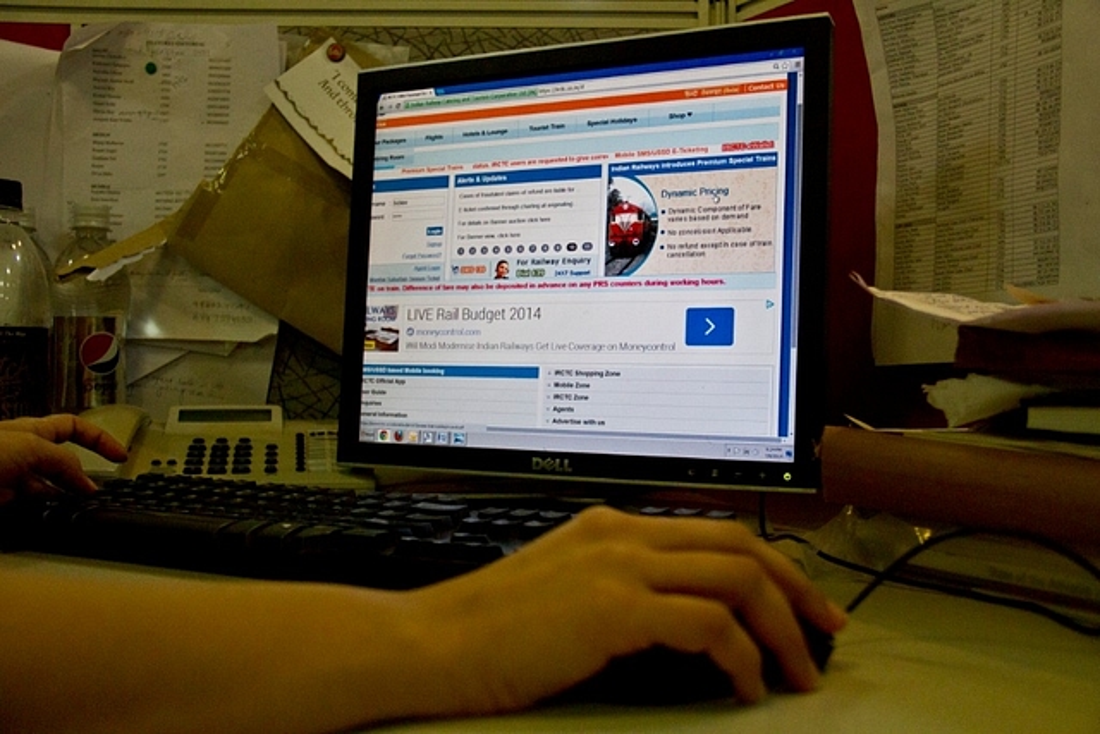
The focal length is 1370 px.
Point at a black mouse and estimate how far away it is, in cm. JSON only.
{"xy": [683, 674], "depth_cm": 61.2}
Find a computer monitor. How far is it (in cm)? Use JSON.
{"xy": [595, 260], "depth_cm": 101.3}
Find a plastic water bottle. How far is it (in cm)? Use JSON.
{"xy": [88, 322], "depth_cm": 120.4}
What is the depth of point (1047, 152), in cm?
95.2
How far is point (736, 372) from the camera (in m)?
0.956
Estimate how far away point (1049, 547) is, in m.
0.749
